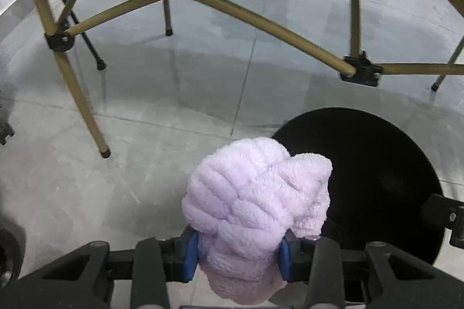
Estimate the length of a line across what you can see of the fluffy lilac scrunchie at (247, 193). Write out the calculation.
Physical span ≈ 8.1 cm
Edge pixels: (224, 297), (276, 141)
Span in pixels = √((276 − 224)² + (297 − 141)²) = 164 px
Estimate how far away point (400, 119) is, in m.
0.691
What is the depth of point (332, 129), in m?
0.353
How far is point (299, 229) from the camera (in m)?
0.138
